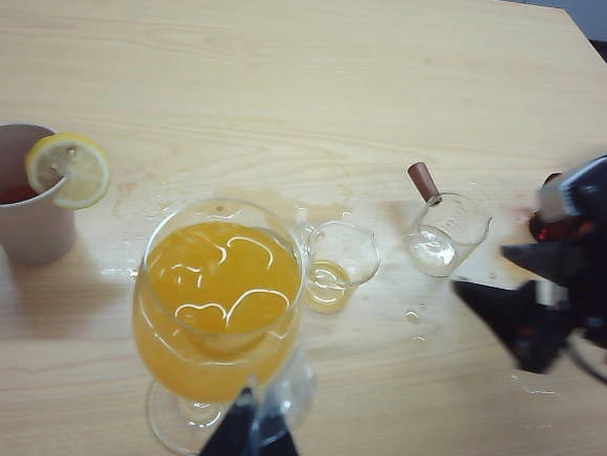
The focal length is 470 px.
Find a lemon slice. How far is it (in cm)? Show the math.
Position in the image: (62, 154)
Edge pixels: (67, 133), (67, 208)
Size in pixels = 208 - 133 = 75 px
Actual size: about 5.1 cm
Distance from the camera = focal length * actual size / size in pixels = 470 * 5.1 / 75 = 32.0 cm
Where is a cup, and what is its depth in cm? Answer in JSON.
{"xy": [34, 231], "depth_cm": 33.5}
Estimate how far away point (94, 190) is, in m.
0.331
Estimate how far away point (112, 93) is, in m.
0.504
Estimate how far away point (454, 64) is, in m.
0.682
